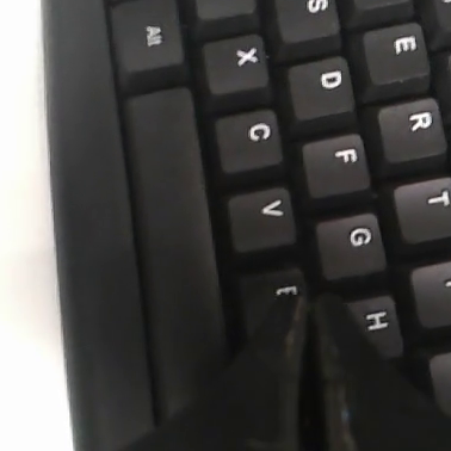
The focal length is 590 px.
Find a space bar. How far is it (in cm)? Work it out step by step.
Location: (174, 234)
Opposite edges: (140, 258), (212, 249)
Size in pixels = √((212 − 140)² + (258 − 249)²) = 73 px
Actual size ≈ 1.7 cm
Depth = focal length × actual size / size in pixels = 590 × 1.7 / 73 = 13.7 cm
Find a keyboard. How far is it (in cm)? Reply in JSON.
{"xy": [402, 127], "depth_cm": 13.7}
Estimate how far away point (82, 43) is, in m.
0.145
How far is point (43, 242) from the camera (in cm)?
14.9
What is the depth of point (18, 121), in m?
0.155
